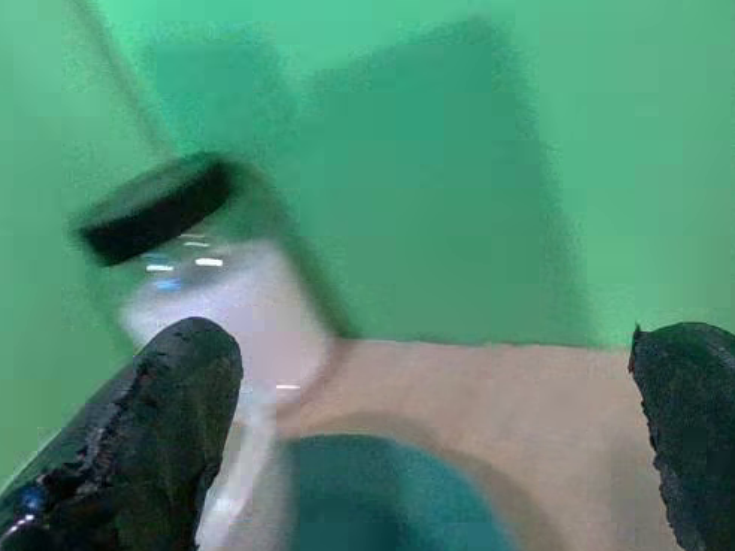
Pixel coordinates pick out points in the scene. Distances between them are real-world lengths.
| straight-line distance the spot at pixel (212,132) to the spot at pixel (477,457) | 25.5 centimetres |
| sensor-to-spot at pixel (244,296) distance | 36.0 centimetres |
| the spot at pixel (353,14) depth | 28.3 centimetres |
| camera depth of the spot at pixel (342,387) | 38.6 centimetres |
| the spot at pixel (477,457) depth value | 28.8 centimetres |
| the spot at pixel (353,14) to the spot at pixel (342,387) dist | 21.7 centimetres |
